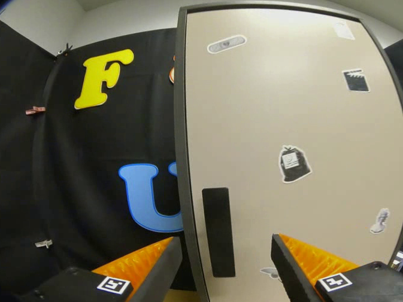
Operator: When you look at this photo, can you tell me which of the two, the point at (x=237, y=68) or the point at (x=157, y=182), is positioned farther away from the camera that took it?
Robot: The point at (x=157, y=182), by depth.
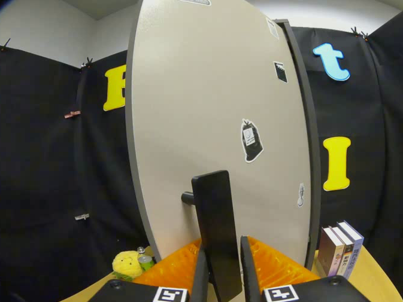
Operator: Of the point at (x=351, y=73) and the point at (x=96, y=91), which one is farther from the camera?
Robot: My answer is the point at (x=96, y=91).
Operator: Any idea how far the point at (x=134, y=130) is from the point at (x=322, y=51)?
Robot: About 108.4cm.
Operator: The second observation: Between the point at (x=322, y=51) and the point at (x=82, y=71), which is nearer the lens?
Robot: The point at (x=322, y=51) is the nearer one.
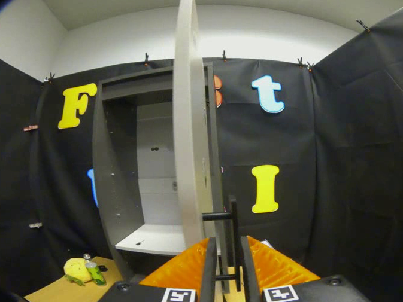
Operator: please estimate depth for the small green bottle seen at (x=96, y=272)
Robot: The small green bottle seen at (x=96, y=272) sits about 54.9cm away.
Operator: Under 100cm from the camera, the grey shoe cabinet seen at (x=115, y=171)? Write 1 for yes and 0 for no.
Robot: 1
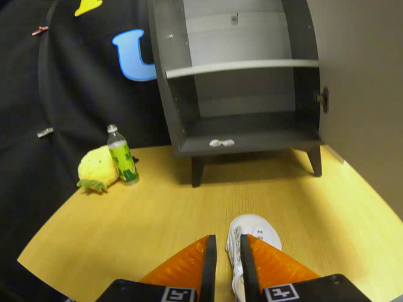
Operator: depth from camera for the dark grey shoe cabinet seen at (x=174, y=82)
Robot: It's about 42.8cm away.
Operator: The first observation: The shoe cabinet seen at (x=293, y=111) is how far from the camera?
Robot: Roughly 23.8cm.
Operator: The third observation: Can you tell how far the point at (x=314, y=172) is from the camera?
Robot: 99.5cm, roughly.
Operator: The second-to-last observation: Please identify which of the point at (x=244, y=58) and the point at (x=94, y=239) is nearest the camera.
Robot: Should be the point at (x=94, y=239).
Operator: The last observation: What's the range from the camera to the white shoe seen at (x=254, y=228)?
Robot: I'd say 28.2cm.
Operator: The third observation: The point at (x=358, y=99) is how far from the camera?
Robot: Approximately 68.9cm.
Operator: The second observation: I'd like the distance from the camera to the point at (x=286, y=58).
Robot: I'd say 31.2cm.
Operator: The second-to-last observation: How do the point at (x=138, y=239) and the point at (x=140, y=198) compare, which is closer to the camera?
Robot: The point at (x=138, y=239) is closer.
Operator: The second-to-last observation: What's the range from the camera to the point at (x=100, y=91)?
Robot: I'd say 53.7cm.
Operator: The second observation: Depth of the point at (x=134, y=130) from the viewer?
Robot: It's about 12.7cm away.
